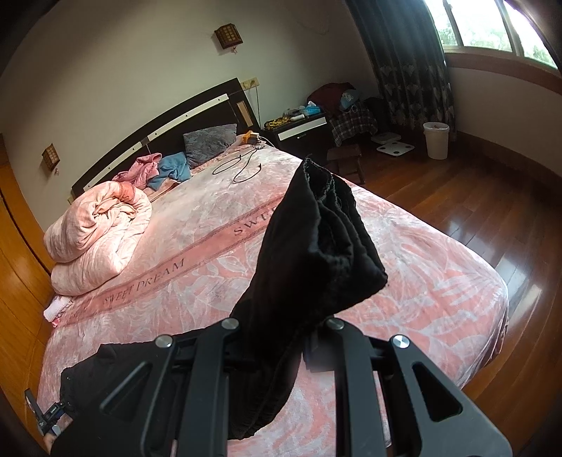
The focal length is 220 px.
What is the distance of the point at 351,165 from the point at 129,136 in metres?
1.91

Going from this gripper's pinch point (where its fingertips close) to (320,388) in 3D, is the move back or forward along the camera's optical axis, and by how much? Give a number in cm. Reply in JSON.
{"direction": "forward", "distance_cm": 9.6}

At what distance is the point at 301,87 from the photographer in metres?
1.79

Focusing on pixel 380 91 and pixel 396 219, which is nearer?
pixel 396 219

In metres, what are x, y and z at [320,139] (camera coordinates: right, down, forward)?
(0.332, -0.799, 1.746)

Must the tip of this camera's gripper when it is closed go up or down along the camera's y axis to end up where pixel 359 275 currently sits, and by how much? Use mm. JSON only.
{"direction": "up", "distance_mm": 21}

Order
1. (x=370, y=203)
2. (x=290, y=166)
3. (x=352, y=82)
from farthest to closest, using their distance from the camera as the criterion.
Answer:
1. (x=352, y=82)
2. (x=290, y=166)
3. (x=370, y=203)

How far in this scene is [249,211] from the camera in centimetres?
67.4

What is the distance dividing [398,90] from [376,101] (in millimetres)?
327

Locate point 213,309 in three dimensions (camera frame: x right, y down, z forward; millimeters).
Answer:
(-140, 160, 405)

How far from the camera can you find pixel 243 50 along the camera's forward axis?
145.3 cm

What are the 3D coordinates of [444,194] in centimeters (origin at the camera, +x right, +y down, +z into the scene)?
(101.8, -22.5, 106.2)

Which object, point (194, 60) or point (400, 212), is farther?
point (194, 60)

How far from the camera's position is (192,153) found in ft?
4.93

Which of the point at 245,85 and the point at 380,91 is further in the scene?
the point at 380,91

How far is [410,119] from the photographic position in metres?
1.71

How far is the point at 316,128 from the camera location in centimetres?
169.3

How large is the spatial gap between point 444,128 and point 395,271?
161.8cm

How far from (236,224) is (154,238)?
449 mm

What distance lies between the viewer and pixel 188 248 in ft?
2.08

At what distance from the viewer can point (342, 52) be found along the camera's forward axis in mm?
1691

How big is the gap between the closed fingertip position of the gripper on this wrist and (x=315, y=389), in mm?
204

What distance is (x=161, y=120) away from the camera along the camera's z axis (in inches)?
59.00

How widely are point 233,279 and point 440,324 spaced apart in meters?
0.41

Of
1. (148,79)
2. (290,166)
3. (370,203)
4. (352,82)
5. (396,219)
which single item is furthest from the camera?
(352,82)

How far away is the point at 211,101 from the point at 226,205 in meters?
1.38

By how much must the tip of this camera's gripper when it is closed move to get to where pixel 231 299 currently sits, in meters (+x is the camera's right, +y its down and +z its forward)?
(-0.103, 0.101, 0.280)
